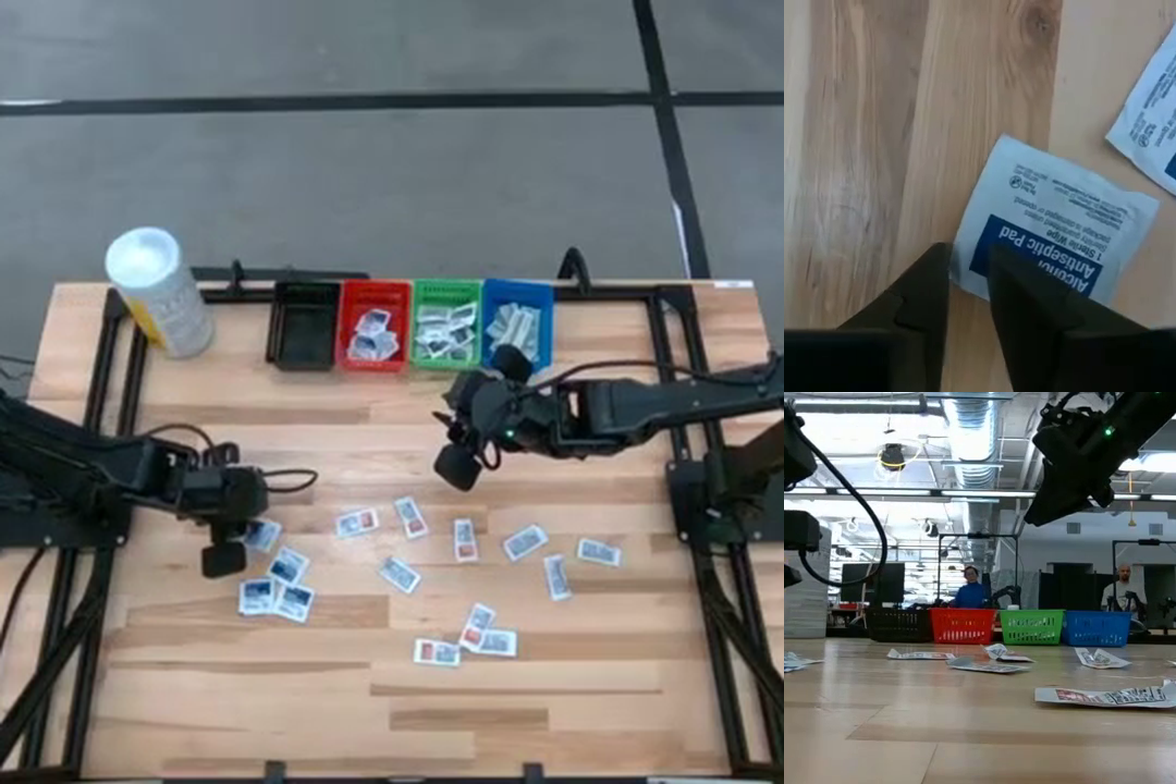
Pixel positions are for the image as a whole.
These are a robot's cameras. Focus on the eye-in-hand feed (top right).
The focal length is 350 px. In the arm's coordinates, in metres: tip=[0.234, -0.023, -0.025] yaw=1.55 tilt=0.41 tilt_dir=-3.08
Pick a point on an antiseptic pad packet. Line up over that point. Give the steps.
Antiseptic pad packet: at (1055, 234)
Where the gripper would land: (970, 260)
Offset right in the picture ≈ 0.023 m
Offset up in the picture ≈ 0.007 m
Picture right, in the arm's axes = (cos(yaw), sin(yaw)) = (cos(1.55), sin(1.55)) = (0.021, 1.000)
Picture up, in the arm's axes = (-sin(yaw), cos(yaw)) = (-1.000, 0.021)
Move = offset right * picture right + offset up * picture up = 0.023 * (0.021, 1.000) + 0.007 * (-1.000, 0.021) = (-0.007, 0.023) m
Goal = tip + move = (0.234, -0.023) + (-0.007, 0.023) = (0.227, 0.000) m
Length of the move = sqrt((-0.007)^2 + 0.023^2) = 0.024 m
Lined up already (within 0.02 m)? 0.024 >= 0.02, so no
